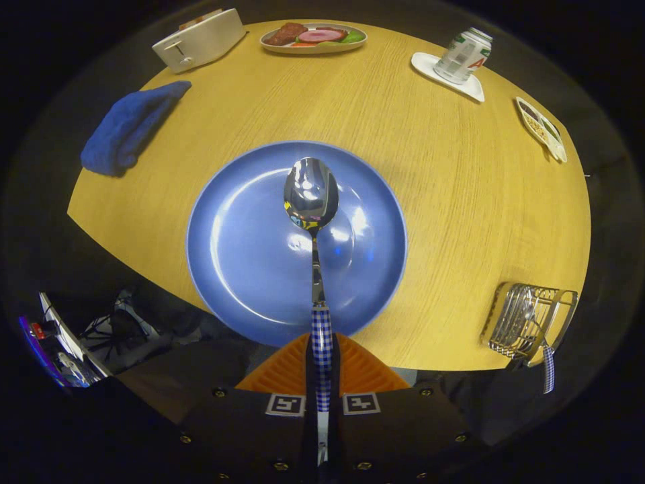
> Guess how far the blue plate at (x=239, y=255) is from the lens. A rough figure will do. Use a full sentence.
Along the camera's viewing axis, the blue plate at (x=239, y=255) is 0.21m out.
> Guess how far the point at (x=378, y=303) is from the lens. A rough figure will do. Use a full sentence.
Along the camera's viewing axis, the point at (x=378, y=303) is 0.19m out.
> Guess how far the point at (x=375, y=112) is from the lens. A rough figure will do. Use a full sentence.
Along the camera's viewing axis, the point at (x=375, y=112) is 0.22m out.
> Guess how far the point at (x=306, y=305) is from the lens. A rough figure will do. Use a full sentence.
Along the camera's viewing axis, the point at (x=306, y=305) is 0.21m out.
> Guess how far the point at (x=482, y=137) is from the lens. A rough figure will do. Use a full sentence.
Along the camera's viewing axis, the point at (x=482, y=137) is 0.22m out.
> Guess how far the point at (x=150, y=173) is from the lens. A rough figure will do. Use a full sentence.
Along the camera's viewing axis, the point at (x=150, y=173) is 0.23m out.
